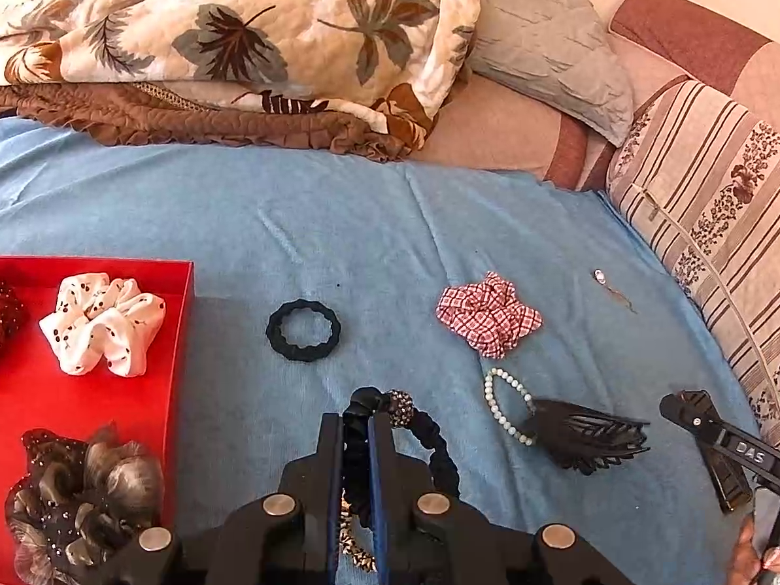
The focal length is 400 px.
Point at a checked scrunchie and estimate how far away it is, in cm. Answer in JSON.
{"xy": [486, 314], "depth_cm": 32.8}
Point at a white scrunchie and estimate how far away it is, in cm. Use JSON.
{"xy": [104, 323], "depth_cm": 20.8}
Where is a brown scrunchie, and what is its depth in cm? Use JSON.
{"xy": [85, 503], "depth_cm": 13.6}
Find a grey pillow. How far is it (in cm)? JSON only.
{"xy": [548, 46], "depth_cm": 46.2}
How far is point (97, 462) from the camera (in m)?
0.16
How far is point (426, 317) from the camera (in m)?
0.35
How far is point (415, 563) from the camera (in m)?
0.07
